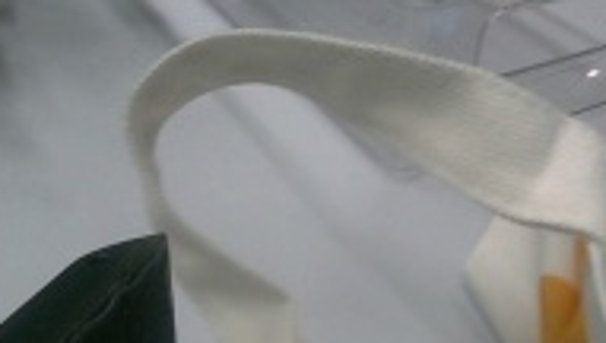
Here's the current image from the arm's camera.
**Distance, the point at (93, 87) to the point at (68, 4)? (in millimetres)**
99mm

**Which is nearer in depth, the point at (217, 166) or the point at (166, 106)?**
the point at (166, 106)

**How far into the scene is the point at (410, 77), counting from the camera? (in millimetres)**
134mm

